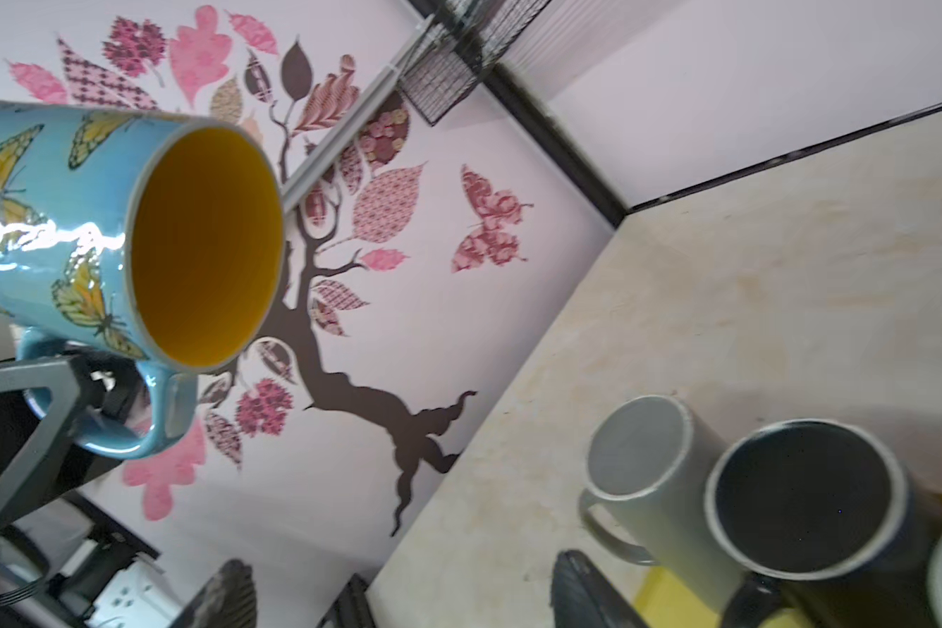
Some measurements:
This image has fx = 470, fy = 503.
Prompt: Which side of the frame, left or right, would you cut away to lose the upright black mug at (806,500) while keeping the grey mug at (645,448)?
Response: right

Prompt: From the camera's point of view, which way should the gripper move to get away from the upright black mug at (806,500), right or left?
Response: left

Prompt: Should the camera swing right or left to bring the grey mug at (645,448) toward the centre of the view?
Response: right

